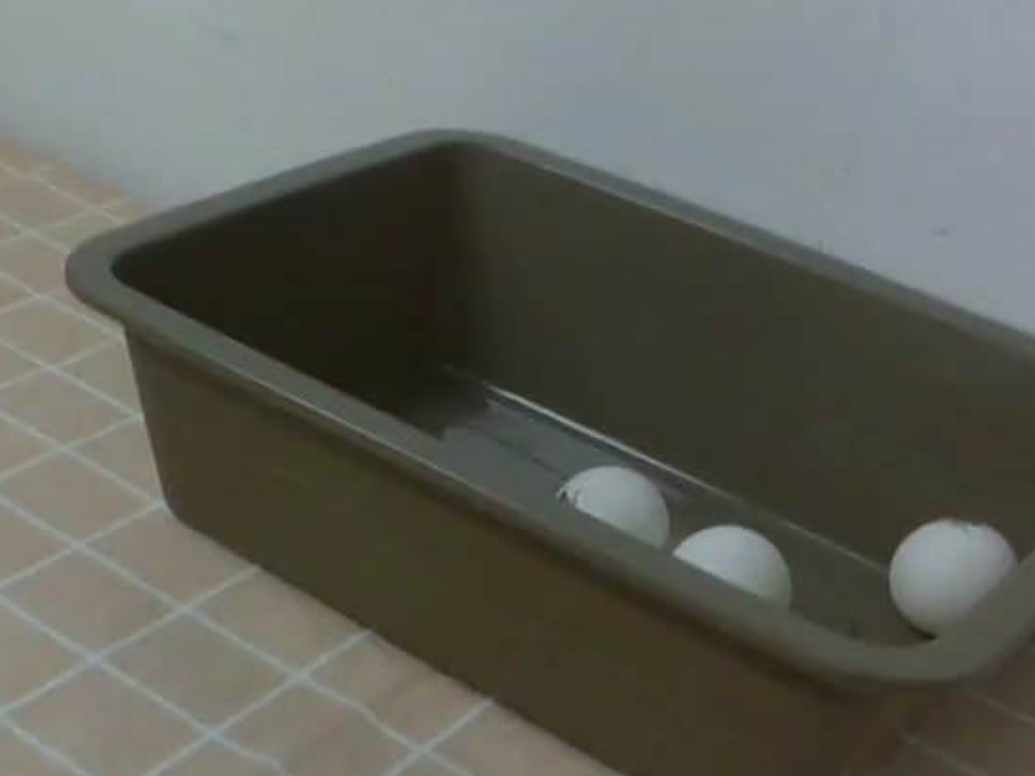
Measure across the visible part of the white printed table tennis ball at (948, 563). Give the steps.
True span ~ 3.8 cm
Edge pixels: (901, 614), (984, 526)
Span in the image = sqrt((984 - 901)**2 + (614 - 526)**2) = 121 px
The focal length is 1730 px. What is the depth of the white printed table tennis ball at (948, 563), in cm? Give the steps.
Depth = focal length * true span / span in the image = 1730 * 3.8 / 121 = 54.3 cm
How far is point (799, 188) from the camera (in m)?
0.61
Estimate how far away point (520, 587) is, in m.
0.48
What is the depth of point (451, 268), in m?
0.68
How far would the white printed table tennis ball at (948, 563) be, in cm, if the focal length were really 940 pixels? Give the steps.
Depth = focal length * true span / span in the image = 940 * 3.8 / 121 = 29.5 cm
